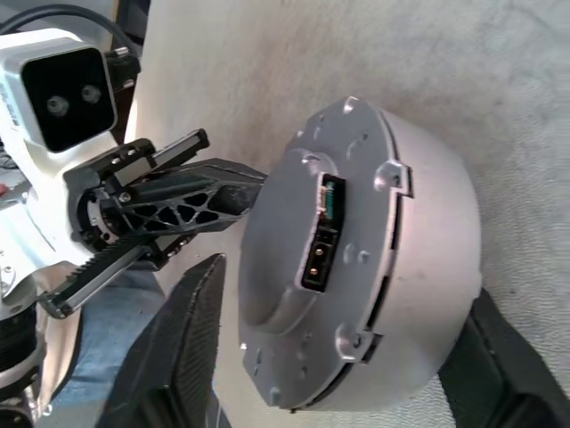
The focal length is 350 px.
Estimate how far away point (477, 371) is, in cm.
6.8
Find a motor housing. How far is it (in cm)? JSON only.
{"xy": [356, 267], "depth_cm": 7.1}
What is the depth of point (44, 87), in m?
0.13
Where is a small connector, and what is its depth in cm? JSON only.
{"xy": [322, 234], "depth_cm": 8.0}
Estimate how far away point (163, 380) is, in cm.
6.1
